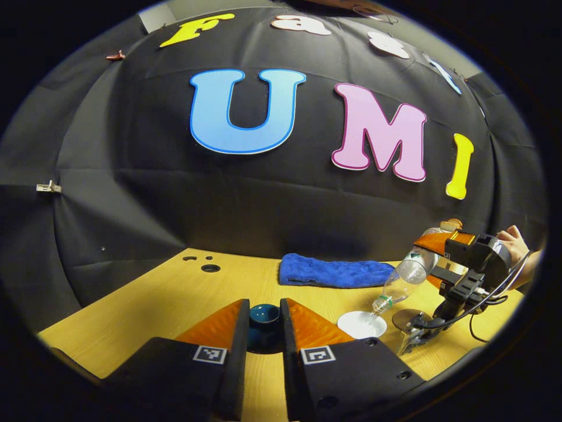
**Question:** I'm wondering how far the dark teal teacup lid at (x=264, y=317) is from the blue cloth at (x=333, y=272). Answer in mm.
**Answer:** 397 millimeters

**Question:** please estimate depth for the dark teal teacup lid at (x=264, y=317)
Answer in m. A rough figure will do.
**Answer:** 0.11 meters

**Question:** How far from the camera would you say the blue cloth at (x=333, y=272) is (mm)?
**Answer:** 463 millimeters

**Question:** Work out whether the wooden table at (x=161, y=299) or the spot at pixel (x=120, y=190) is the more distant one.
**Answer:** the spot at pixel (x=120, y=190)

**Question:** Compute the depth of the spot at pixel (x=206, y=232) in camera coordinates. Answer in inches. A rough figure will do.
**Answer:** 21 inches

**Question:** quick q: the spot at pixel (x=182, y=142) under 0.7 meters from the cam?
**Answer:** yes

